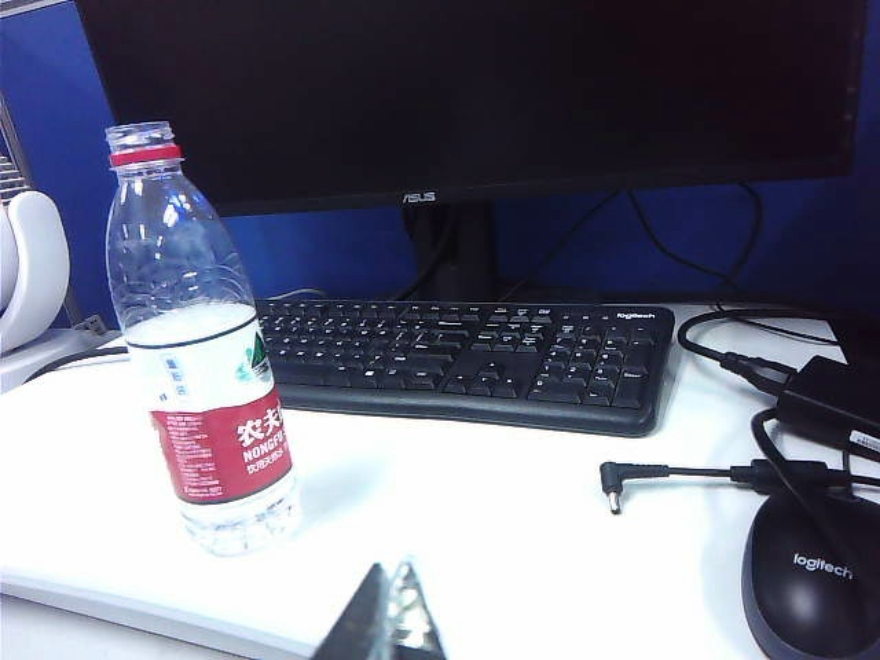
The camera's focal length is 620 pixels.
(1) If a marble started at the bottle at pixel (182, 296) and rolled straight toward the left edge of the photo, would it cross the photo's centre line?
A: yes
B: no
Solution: B
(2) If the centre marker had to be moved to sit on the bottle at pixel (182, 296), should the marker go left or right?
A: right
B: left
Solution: B
